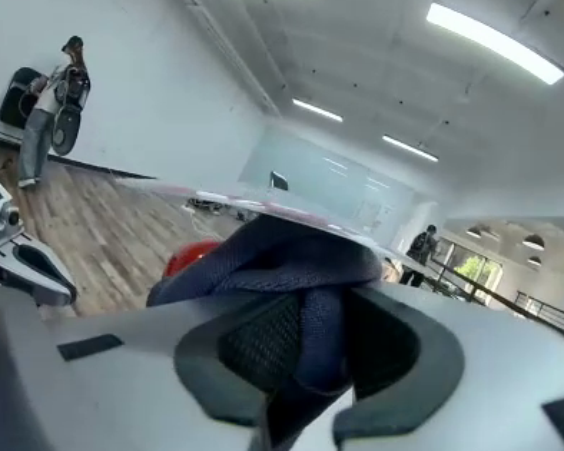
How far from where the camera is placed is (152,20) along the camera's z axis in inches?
87.26

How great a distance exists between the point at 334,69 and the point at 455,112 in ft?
8.790

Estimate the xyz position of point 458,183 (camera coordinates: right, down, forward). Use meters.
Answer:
(4.483, -0.850, 4.352)

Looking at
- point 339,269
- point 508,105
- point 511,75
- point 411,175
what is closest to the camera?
point 339,269

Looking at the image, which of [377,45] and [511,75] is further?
[377,45]

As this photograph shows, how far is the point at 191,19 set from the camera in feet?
8.573

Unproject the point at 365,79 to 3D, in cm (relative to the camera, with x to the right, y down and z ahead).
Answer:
(164.1, -292.0, 348.7)

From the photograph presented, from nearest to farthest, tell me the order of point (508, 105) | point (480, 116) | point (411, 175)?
point (508, 105)
point (480, 116)
point (411, 175)

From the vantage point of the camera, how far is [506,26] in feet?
2.916

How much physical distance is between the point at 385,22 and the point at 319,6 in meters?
1.078

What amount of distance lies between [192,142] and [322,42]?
3.503 metres

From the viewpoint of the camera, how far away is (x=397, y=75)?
2856mm

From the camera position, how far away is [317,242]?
4.34 inches

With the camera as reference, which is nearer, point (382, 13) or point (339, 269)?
point (339, 269)

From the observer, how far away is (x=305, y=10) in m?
2.392

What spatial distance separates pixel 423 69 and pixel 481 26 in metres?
2.153

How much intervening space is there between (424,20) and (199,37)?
3.804 meters

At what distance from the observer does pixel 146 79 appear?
9.467ft

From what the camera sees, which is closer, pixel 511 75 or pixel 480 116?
pixel 511 75

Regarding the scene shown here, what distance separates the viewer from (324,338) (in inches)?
4.26

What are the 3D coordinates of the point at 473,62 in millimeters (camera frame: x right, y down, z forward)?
(2562, -2098, 1659)

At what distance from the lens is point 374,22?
2.016m

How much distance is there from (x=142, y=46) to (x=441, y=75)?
15.820 ft
